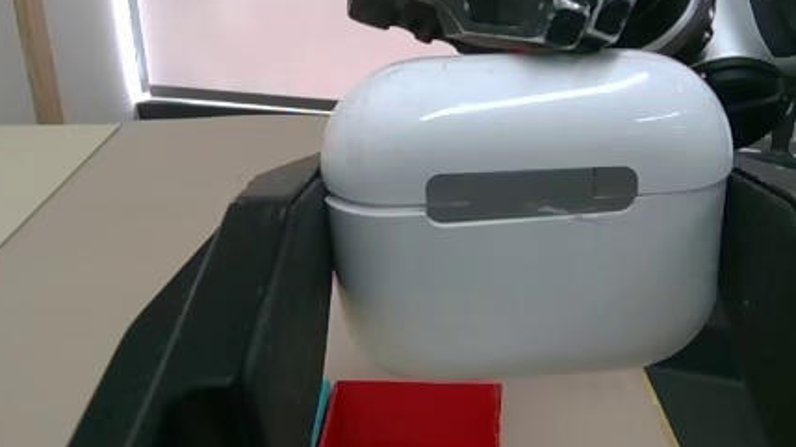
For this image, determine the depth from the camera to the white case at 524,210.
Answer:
88 millimeters, roughly.
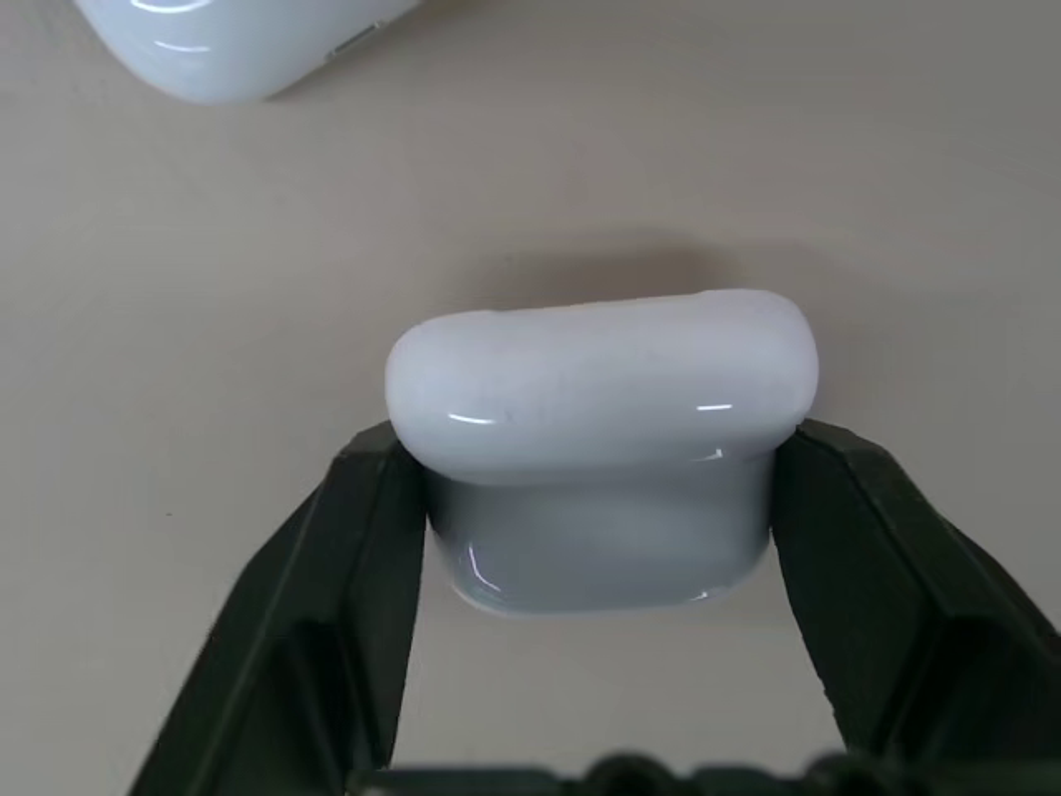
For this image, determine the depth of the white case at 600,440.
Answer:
76 millimeters, roughly.
